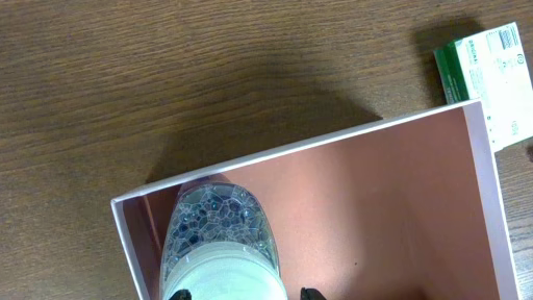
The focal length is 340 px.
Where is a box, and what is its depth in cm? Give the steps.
Position in the image: (482, 60)
Endpoints: (473, 34), (506, 146)
Size in pixels = √((506 − 473)² + (146 − 34)²) = 117 px
Real size ≈ 8.5 cm
Depth = focal length × real size / size in pixels = 340 × 8.5 / 117 = 24.7 cm
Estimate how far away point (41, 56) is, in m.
0.225
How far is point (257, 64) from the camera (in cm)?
24.6
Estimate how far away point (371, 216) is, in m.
0.267
